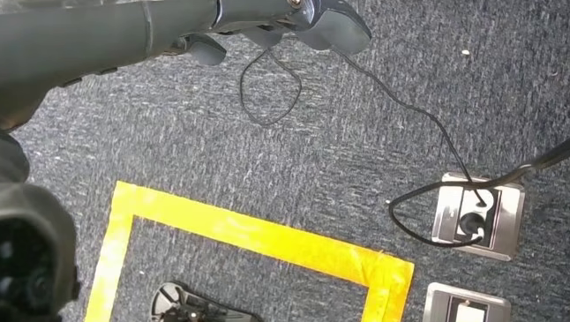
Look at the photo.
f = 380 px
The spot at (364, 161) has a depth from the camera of 607 millimetres.
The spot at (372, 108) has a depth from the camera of 608 millimetres.
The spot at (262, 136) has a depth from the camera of 651 millimetres.
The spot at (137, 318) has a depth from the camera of 692 millimetres.
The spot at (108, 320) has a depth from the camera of 709 millimetres.
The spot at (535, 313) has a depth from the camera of 535 millimetres.
